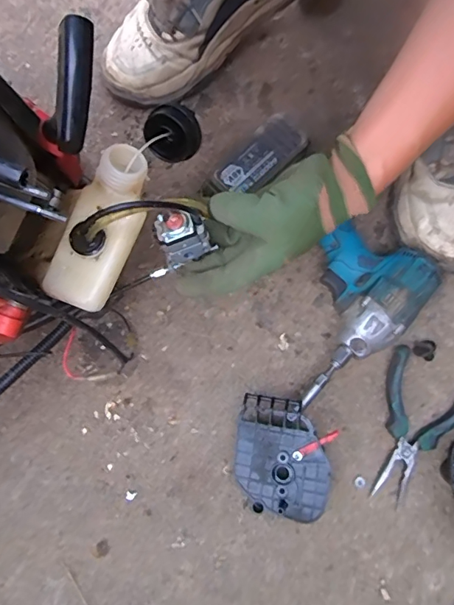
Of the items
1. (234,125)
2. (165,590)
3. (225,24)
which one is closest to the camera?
(165,590)

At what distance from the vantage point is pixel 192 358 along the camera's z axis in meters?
0.495

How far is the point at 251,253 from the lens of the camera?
1.247 feet

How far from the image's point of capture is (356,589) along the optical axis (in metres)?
0.440

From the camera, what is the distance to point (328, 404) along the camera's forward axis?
1.572ft

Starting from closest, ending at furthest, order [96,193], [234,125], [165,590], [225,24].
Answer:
[96,193] → [165,590] → [225,24] → [234,125]

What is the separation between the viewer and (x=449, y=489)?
1.497 feet

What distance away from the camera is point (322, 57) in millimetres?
566

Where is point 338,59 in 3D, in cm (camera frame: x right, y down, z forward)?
(13.6, -29.7, 56.7)

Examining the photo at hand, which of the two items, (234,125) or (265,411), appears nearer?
(265,411)

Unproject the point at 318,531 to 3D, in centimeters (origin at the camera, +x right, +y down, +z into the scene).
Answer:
(8.9, 22.2, 45.0)

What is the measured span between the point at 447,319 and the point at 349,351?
0.422 feet

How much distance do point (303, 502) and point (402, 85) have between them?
0.359 metres

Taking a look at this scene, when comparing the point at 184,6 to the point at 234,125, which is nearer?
the point at 184,6

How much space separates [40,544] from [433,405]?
422mm

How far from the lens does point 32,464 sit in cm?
47.4

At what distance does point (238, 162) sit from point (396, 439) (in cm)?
31.9

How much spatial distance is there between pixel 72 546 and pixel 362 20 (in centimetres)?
68.5

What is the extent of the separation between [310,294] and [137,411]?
0.223m

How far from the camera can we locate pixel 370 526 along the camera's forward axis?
1.484 ft

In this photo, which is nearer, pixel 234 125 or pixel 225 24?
pixel 225 24

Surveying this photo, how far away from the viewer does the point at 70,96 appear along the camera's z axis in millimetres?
297

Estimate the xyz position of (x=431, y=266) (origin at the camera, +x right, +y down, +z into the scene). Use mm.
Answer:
(201, -36, 455)
